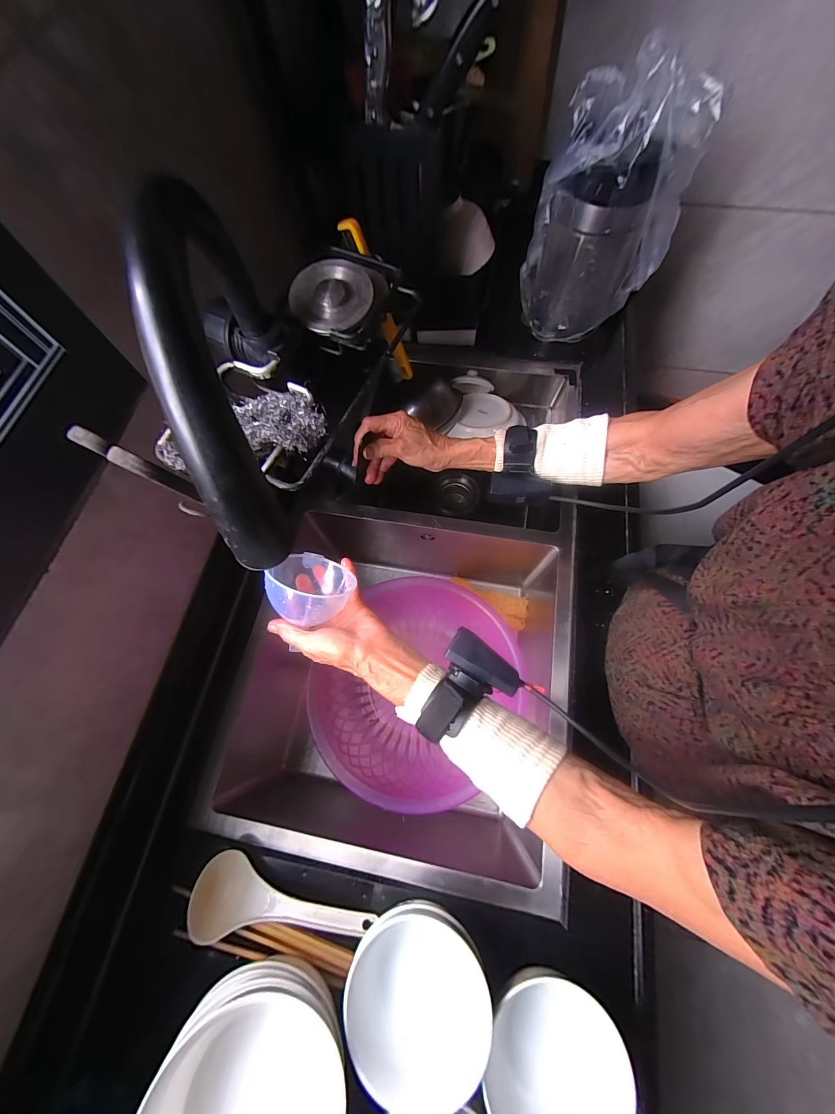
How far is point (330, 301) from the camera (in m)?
0.353
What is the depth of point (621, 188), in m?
0.492
